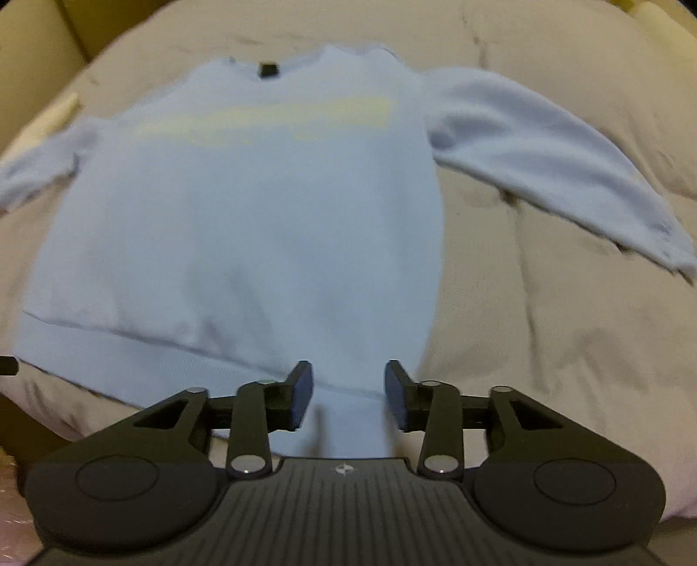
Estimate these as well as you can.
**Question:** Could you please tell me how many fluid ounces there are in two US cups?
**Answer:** There are 16 US fluid ounces in two US cups.

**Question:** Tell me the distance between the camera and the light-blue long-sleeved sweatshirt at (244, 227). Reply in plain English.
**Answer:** 23.5 cm.

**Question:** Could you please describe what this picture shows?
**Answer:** A light-blue long-sleeved top is spread out on a beige quilted cover, with a black two-fingered gripper in the foreground.

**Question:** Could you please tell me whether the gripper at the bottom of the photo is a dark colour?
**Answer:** Yes, it is.

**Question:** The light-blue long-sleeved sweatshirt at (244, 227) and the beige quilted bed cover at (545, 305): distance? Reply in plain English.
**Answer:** They're about 22.8 cm apart.

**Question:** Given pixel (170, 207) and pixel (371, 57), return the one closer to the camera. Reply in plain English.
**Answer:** That would be pixel (170, 207).

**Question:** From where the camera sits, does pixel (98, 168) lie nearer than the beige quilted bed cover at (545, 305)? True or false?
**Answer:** False.

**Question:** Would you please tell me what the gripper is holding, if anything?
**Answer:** The gripper isn't holding anything; its jaws are open and empty.

